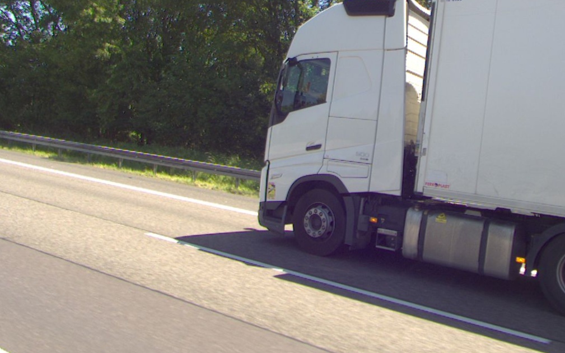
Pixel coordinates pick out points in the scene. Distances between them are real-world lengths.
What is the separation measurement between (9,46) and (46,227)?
113 ft

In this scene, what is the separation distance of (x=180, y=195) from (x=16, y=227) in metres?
6.70

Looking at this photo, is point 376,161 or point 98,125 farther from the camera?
point 98,125

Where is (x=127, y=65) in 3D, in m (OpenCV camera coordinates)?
(-7.29, -5.14, 27.67)

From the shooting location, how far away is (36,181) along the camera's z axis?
48.4 ft

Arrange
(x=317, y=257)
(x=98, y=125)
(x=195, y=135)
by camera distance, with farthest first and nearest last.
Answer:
(x=98, y=125) > (x=195, y=135) > (x=317, y=257)

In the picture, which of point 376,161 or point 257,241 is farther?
point 257,241

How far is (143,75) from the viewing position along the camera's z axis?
2789 cm

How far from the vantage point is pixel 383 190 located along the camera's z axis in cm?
759

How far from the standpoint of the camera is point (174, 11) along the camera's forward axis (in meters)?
28.8

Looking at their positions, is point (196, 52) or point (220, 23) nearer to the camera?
point (220, 23)

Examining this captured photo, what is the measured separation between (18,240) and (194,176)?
1184cm

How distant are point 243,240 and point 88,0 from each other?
21831mm

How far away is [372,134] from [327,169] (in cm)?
92

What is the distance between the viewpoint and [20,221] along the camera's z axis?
892 centimetres

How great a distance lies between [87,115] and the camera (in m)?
30.4

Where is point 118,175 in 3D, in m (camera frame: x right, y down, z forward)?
(-5.34, -0.05, 19.25)

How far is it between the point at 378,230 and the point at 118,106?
2458 cm

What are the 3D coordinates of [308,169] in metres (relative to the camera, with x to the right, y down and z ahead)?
(0.41, -0.10, 8.53)

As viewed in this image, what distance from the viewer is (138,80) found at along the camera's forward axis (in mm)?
28009

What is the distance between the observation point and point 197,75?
1158 inches

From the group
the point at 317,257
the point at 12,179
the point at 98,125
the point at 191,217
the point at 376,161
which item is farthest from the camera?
the point at 98,125

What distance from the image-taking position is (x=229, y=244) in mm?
8739
